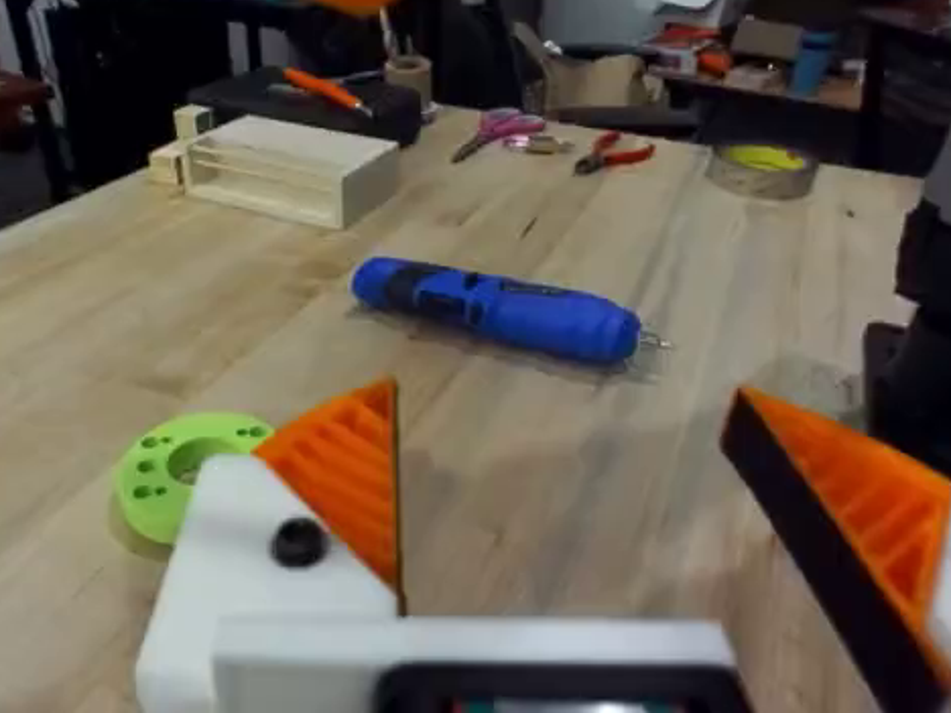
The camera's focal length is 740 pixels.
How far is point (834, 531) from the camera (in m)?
0.16
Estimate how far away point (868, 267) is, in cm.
62.9
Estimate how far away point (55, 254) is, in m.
0.63
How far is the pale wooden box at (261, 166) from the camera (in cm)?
73.7
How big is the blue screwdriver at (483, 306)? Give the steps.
Real size ≈ 23.2 cm
Edges: (352, 280), (669, 344)
Apparent size = √((669 − 352)² + (344 − 280)²) = 323 px
